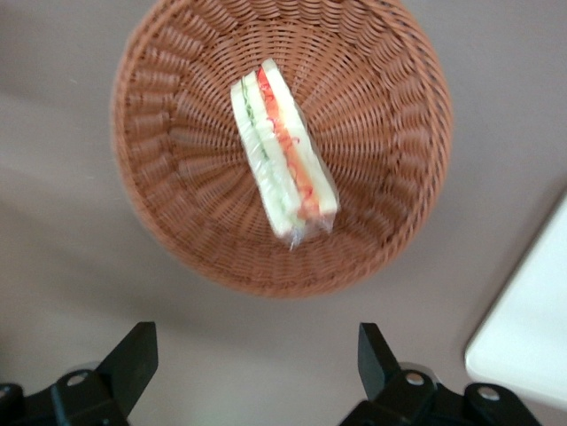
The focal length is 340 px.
How far is the spot at pixel (439, 84) to the basket at (142, 132), in cm? Just the number. Answer "null" if you can't see it. -> 26.1
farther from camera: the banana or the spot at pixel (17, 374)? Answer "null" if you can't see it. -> null
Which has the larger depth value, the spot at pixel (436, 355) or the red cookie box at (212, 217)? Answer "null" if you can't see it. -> null
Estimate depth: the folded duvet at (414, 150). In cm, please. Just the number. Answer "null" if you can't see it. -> null
From the camera, how far is the sandwich, in cm? Just the number. Answer "null" if you can't see it. -> 25.7
